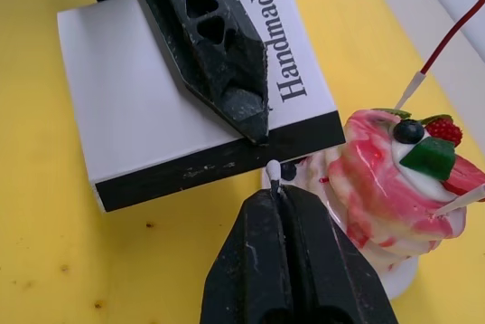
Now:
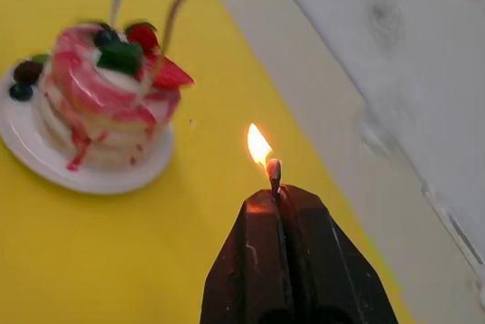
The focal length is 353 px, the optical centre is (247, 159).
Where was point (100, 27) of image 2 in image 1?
[397, 117]
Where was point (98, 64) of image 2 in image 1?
[402, 162]
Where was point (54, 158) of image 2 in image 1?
hidden
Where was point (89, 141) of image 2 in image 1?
[366, 242]
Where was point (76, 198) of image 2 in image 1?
hidden
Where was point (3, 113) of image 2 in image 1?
hidden
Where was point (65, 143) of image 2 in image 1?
hidden
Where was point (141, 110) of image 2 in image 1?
[442, 221]
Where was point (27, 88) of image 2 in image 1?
[292, 167]
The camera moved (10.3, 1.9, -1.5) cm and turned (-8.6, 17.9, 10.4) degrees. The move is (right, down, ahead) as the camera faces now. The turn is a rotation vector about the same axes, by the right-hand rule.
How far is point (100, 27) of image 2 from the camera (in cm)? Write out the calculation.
Same point in image 1: (397, 117)
Lens distortion: small
With the camera's turn undone = (397, 117) rotated by (8.6, -17.9, -10.4) degrees = (268, 51)
Shift in x = 268 - 100 = 168 px
Pixels from centre = 268 - 247 = 21 px
Depth = (focal length * move right - pixels from centre * move ahead) / shift = (353 * 10.3 - 21 * (-1.5)) / 168 = (3635.9 - (-31.5)) / 168 = 3667.4 / 168 = 21.8 cm
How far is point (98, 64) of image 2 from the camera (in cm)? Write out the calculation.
Same point in image 1: (402, 162)
Lens distortion: small
With the camera's turn undone = (402, 162) rotated by (8.6, -17.9, -10.4) degrees = (278, 94)
Shift in x = 278 - 98 = 180 px
Pixels from centre = 278 - 247 = 31 px
Depth = (focal length * move right - pixels from centre * move ahead) / shift = (353 * 10.3 - 31 * (-1.5)) / 180 = (3635.9 - (-46.5)) / 180 = 3682.4 / 180 = 20.5 cm
